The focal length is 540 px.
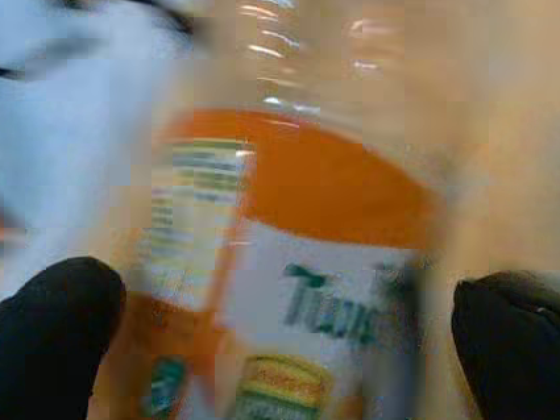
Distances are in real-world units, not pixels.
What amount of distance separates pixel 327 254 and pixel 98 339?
0.041 meters

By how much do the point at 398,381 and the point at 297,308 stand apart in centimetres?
2.2

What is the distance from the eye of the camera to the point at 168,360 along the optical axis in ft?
0.298

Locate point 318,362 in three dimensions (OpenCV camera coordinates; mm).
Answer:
(6, 25, 89)

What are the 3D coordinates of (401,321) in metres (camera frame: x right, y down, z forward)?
(0.021, 0.020, 0.097)

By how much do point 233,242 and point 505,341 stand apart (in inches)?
1.81

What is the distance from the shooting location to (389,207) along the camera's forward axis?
99 millimetres

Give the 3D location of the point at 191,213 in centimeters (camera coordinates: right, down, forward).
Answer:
(-1.6, 0.1, 9.9)

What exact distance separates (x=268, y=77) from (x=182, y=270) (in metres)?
0.049

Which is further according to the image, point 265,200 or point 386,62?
point 386,62

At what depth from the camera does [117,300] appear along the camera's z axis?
8.9 cm

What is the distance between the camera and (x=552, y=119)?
11.3 cm

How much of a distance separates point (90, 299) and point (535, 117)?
0.093 metres

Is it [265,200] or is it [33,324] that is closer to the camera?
[33,324]

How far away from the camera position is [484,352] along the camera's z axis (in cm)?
8.7

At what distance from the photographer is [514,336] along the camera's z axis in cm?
8.0

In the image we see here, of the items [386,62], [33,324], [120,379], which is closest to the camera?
[33,324]

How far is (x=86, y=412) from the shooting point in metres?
0.079

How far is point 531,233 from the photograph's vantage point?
4.27 inches

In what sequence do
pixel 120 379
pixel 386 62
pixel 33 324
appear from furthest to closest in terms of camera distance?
pixel 386 62 > pixel 120 379 > pixel 33 324

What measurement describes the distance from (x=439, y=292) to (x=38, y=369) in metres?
0.072

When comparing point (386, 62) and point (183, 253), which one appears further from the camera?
point (386, 62)

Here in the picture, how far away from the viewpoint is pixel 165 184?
4.27 inches
